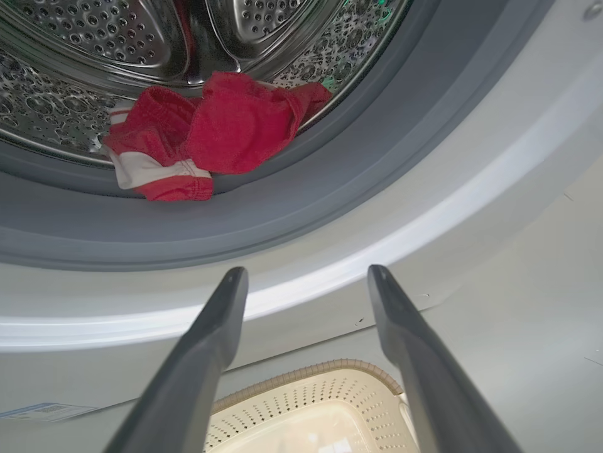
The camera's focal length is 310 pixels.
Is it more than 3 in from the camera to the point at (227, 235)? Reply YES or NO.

YES

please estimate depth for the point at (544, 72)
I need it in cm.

14.9 cm, roughly.

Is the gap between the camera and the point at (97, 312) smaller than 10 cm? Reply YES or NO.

NO

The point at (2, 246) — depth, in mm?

It's about 143 mm away.

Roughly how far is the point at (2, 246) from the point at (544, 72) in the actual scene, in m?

Just about 0.281 m.

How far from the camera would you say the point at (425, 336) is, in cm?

About 6.8 cm.

